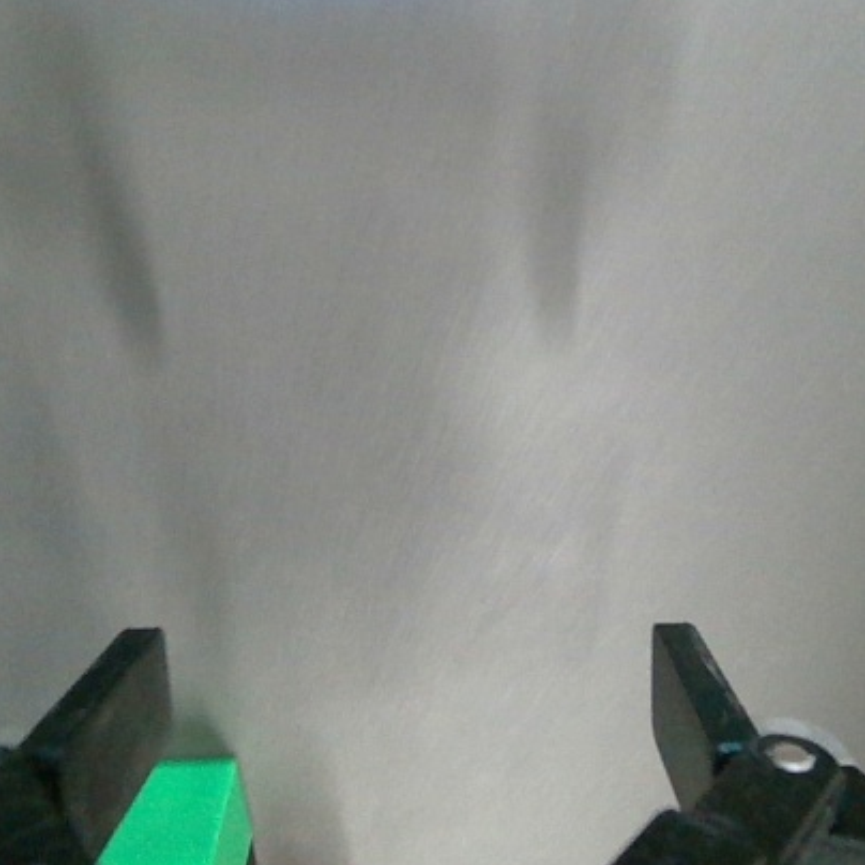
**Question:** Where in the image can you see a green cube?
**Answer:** (176, 821)

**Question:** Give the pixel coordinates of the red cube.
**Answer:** Not in view

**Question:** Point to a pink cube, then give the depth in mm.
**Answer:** Not in the image

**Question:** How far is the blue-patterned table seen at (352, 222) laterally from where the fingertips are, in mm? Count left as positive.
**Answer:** Not in this picture

